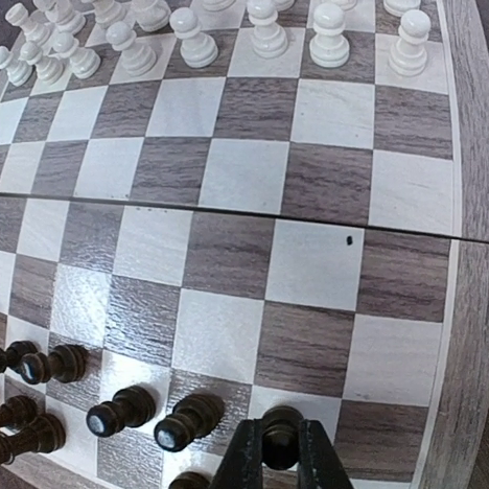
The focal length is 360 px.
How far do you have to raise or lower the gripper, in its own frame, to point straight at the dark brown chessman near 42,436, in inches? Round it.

1 inch down

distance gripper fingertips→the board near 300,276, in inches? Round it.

2 inches

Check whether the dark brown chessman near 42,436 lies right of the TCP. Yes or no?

no

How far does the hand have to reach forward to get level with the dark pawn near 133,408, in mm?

15 millimeters

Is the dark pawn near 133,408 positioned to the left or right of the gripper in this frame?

left

